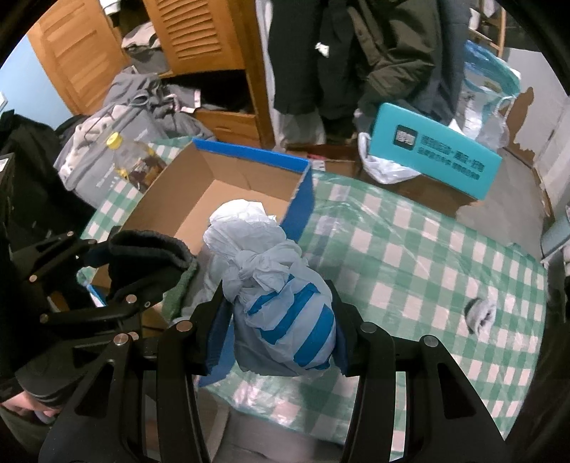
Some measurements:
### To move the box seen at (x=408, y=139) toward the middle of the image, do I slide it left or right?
left

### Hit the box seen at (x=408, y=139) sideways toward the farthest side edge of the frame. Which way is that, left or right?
left

